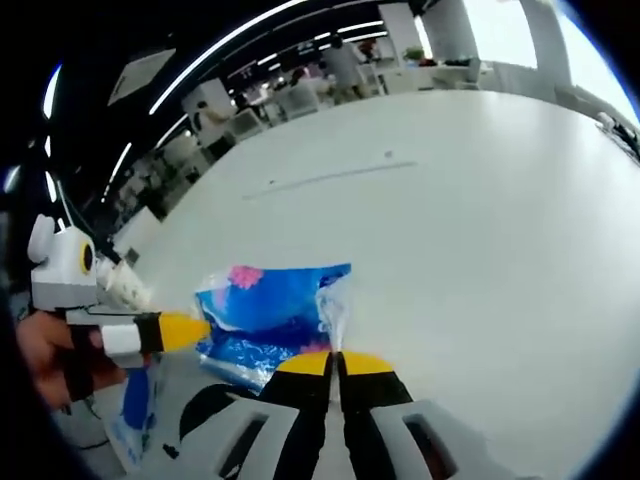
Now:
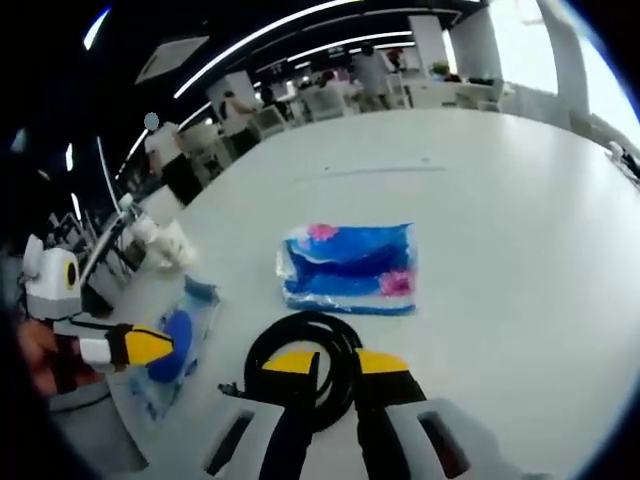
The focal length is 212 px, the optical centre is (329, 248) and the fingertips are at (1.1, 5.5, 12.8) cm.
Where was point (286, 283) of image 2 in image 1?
[199, 345]
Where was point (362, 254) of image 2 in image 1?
[285, 311]
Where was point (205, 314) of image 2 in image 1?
[153, 370]
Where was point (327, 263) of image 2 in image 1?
[236, 331]
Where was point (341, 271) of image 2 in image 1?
[253, 338]
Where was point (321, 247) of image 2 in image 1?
[236, 304]
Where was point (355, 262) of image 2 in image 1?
[272, 327]
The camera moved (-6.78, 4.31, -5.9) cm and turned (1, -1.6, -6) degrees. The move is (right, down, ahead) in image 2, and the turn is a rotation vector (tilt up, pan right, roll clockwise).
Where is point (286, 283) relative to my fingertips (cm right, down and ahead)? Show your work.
Match in image 1: (199, 345)
Lens distortion: too large to triangulate
Depth ≈ 20.7 cm
Right of the camera = (x − centre x) × depth ÷ focal length = (286 − 329) × 20.7 ÷ 212 = -4.2 cm
Down from the camera = (y − centre y) × depth ÷ focal length = (283 − 248) × 20.7 ÷ 212 = 3.4 cm
Offset = (right, down, depth) − fingertips = (-4.2, 3.4, 20.7) − (1.1, 5.5, 12.8) = (-5.3, -2.1, 7.9) cm
Would closing now pinch that exact spot? no
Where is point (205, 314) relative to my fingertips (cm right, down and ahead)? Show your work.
Match in image 1: (153, 370)
Lens distortion: too large to triangulate
Depth ≈ 21.5 cm
Right of the camera ≈ -15.0 cm
Down from the camera ≈ 7.9 cm
Offset = (right, down, depth) − fingertips = (-15.0, 7.9, 21.5) − (1.1, 5.5, 12.8) = (-16.1, 2.4, 8.7) cm
Would closing now pinch that exact spot? no
